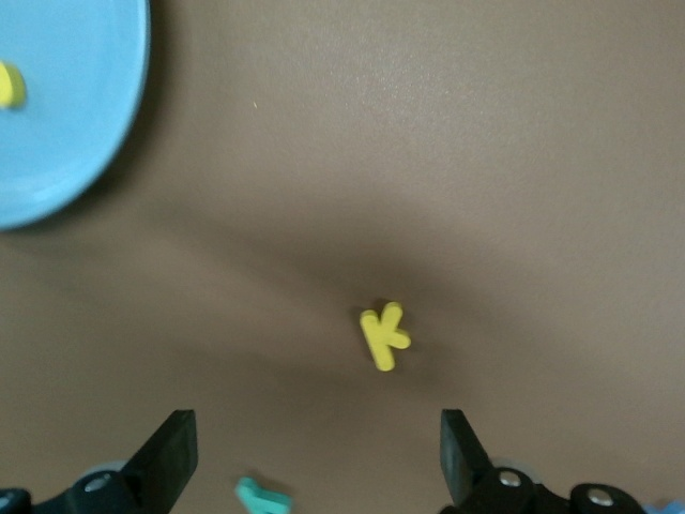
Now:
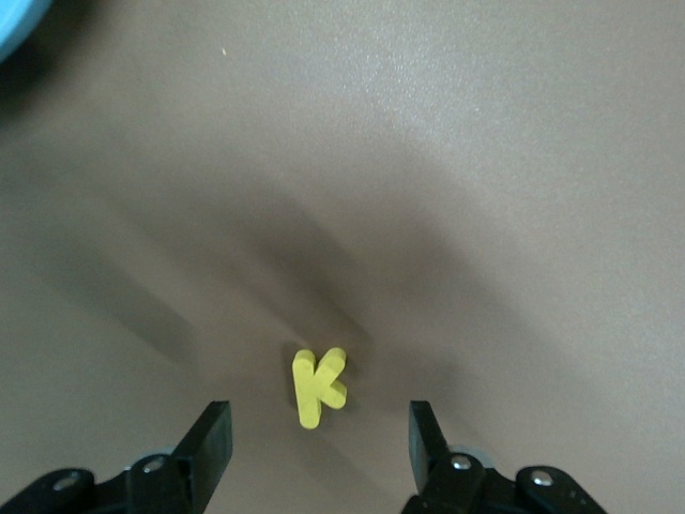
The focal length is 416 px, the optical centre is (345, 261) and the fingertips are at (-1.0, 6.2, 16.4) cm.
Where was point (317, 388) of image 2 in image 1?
[384, 335]
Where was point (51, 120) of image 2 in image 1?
[145, 189]
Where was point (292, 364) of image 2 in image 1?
[360, 322]
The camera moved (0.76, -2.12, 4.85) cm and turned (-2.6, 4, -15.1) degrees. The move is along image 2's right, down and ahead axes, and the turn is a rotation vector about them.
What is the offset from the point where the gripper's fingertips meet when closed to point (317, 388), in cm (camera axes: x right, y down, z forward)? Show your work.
In image 1: (384, 335)
Lens distortion: small
Without the rotation = (384, 335) rotated by (2.6, -4, 15.1) degrees = (337, 319)
Disparity in y = 319 - 388 = -69 px
Pixels from centre = 319 - 261 = 58 px
Depth = (focal length * move down - pixels from centre * move ahead) / disparity = (416 * (-2.12) - 58 * 4.85) / (-69) = (-881.92 - 281.3) / (-69) = -1163.22 / (-69) = 16.9 cm
Right of the camera = (x - centre x) * depth / focal length = (317 - 345) * 16.9 / 416 = -1.1 cm
Down from the camera = (y - centre y) * depth / focal length = (388 - 261) * 16.9 / 416 = 5.2 cm
Offset = (right, down, depth) - fingertips = (-1.1, 5.2, 16.9) - (-1.0, 6.2, 16.4) = (-0.1, -1.0, 0.5) cm
Would closing now pinch that exact spot? maybe
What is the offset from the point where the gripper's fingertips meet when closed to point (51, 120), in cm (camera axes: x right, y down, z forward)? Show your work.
In image 1: (145, 189)
Lens distortion: small
Without the rotation = (145, 189) rotated by (2.6, -4, 15.1) degrees = (135, 111)
Disparity in x = 135 - 51 = 84 px
Pixels from centre = 135 - 345 = -210 px
Depth = (focal length * move right - pixels from centre * move ahead) / disparity = (416 * 0.76 - (-210) * 4.85) / 84 = (316.16 - (-1018.5)) / 84 = 1334.66 / 84 = 15.9 cm
Right of the camera = (x - centre x) * depth / focal length = (51 - 345) * 15.9 / 416 = -11.2 cm
Down from the camera = (y - centre y) * depth / focal length = (120 - 261) * 15.9 / 416 = -5.4 cm
Offset = (right, down, depth) - fingertips = (-11.2, -5.4, 15.9) - (-1.0, 6.2, 16.4) = (-10.2, -11.6, -0.5) cm
Would closing now pinch that exact spot? no
